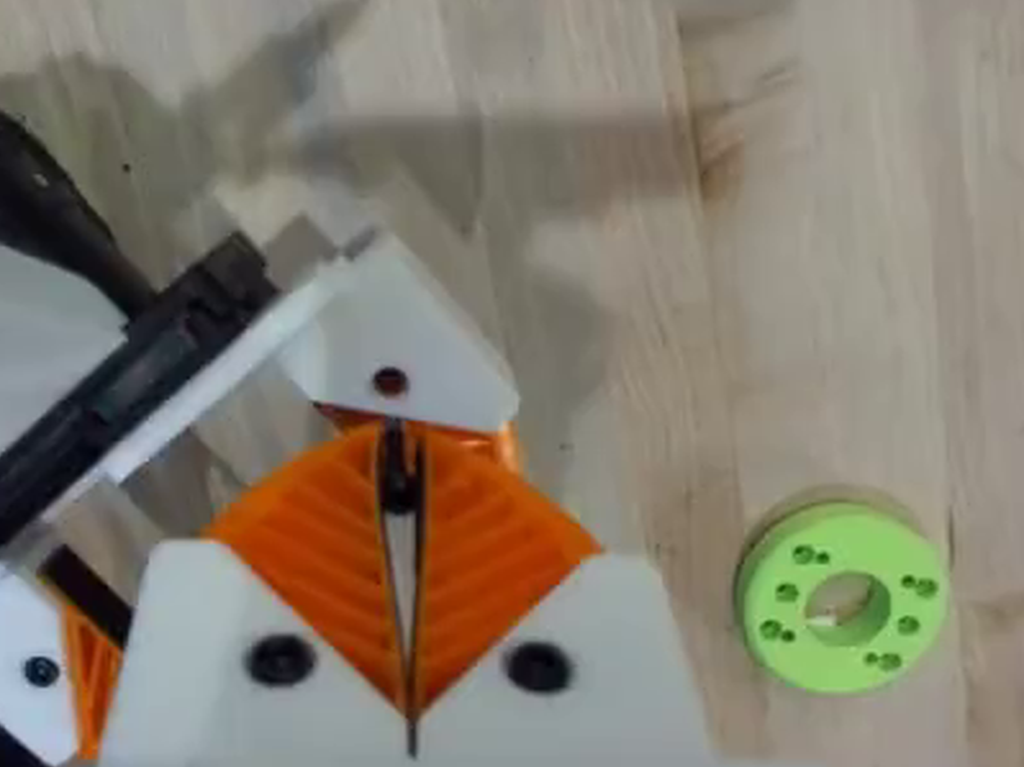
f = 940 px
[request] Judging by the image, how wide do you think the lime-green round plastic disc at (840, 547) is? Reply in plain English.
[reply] 9.2 centimetres, roughly.
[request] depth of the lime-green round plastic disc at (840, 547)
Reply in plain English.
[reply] Roughly 41.0 centimetres from the viewpoint.
